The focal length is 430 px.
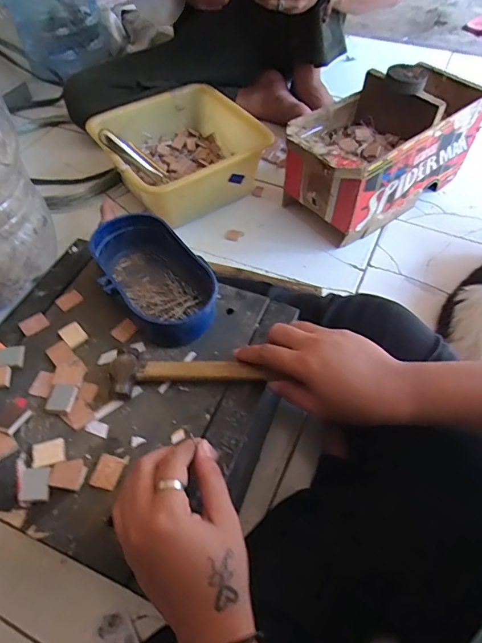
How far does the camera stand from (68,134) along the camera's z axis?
0.98 metres

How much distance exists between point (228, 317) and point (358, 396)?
0.16m

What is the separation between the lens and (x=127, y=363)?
14.85 inches

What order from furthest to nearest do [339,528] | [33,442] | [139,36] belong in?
1. [139,36]
2. [339,528]
3. [33,442]

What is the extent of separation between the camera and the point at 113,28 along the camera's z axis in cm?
119.8

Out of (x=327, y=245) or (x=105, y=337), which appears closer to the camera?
(x=105, y=337)

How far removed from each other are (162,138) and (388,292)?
557 millimetres

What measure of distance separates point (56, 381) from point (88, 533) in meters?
0.14

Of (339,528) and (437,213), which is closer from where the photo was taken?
(339,528)

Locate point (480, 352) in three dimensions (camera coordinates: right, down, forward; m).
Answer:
(0.321, 0.042, 0.577)

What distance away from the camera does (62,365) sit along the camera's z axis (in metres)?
0.40

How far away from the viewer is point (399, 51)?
1347 millimetres

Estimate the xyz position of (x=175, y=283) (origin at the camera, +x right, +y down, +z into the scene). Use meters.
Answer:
(-0.069, -0.041, 0.456)

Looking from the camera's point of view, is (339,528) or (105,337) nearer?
(105,337)

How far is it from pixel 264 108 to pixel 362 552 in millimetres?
911

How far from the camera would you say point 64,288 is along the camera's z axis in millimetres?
456

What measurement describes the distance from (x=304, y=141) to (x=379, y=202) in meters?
0.17

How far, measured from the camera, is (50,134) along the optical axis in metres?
0.96

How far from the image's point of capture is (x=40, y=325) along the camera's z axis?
42.9cm

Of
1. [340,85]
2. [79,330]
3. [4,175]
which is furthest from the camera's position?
[340,85]

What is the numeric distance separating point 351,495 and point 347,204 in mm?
431

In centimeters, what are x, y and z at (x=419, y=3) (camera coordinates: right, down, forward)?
(82.7, -147.5, 199.7)

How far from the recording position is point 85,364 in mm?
400
